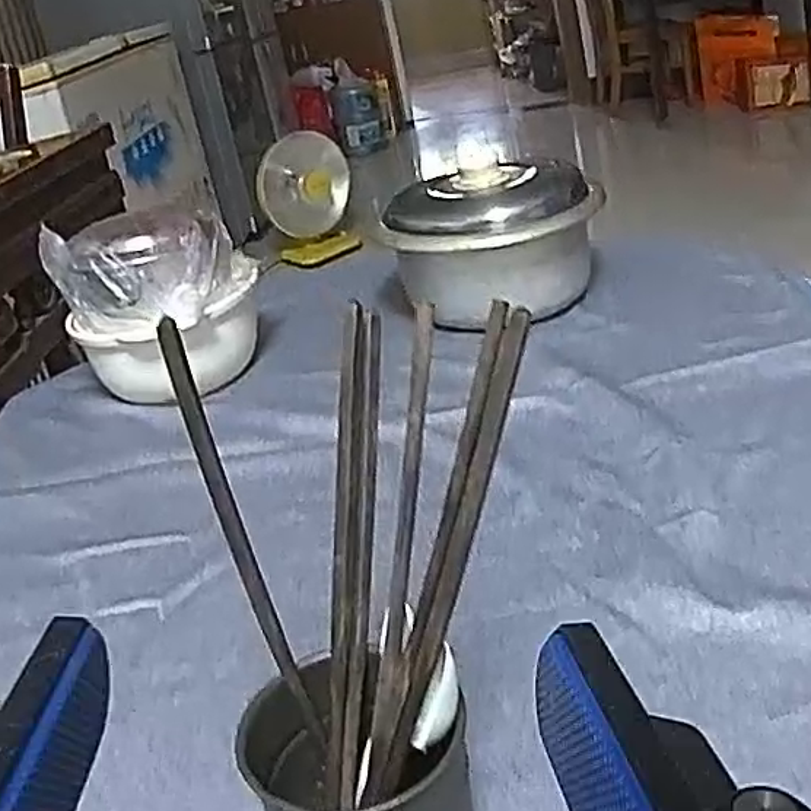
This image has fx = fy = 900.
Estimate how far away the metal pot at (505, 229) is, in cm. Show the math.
Physical span ≈ 17.1 cm
Opposite edges: (399, 261), (589, 227)
Span in pixels = √((589 - 399)² + (261 - 227)²) = 193 px
Distance from the camera = focal length × physical span / span in pixels = 900 × 17.1 / 193 = 79.7 cm
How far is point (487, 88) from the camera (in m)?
4.968
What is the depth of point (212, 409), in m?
0.772
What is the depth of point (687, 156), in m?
3.294
